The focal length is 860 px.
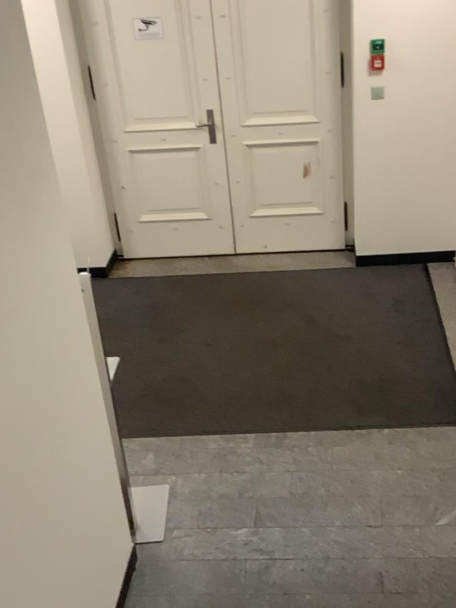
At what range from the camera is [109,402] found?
3.70 meters

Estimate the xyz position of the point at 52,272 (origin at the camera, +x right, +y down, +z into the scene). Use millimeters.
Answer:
(-583, -103, 2920)

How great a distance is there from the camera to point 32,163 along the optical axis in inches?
108

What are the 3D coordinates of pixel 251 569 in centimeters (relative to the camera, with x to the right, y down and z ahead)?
(10, 119, 386)

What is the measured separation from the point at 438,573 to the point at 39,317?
2100 mm

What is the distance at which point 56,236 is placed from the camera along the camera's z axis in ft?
9.79

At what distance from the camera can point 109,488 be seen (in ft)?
11.6

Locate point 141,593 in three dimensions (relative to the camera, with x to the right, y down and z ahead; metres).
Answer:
(-0.38, 1.26, 3.78)

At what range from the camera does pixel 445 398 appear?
15.8 ft

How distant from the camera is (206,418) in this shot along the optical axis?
4.89 meters

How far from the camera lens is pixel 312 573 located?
3.79m

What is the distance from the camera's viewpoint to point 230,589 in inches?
148

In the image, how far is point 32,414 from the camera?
2661 millimetres
